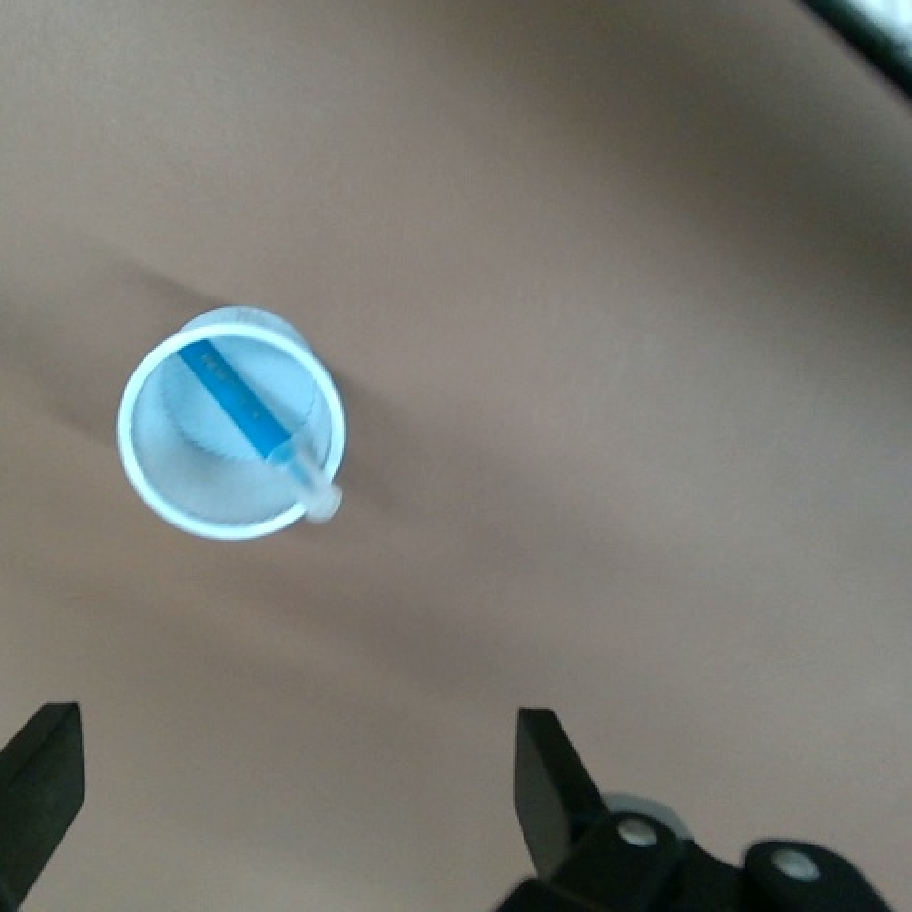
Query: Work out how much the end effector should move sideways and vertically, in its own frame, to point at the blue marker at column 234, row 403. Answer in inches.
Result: 1.8 inches to the left and 2.5 inches up.
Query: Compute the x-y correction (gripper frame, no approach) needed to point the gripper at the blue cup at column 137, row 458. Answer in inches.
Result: 2.9 inches to the left and 1.8 inches up.
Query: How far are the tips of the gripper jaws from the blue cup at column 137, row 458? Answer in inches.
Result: 6.3 inches.
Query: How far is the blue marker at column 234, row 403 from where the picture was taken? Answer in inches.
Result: 14.0 inches.
